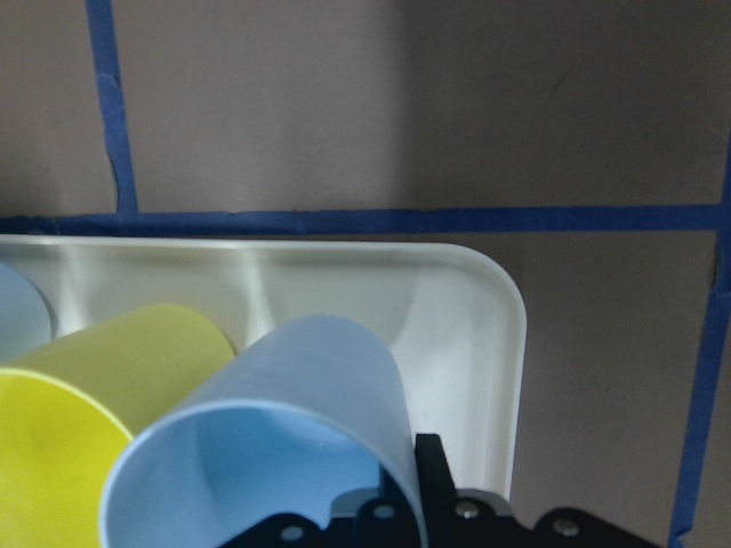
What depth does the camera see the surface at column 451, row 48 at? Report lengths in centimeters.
19.3 centimeters.

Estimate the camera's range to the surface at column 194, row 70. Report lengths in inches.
7.9 inches.

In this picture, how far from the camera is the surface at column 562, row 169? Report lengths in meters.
0.203 meters.

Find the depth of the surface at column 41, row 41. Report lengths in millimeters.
199 millimeters.

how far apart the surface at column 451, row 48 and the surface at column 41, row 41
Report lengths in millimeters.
154 millimeters.

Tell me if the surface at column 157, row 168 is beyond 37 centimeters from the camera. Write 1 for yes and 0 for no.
0

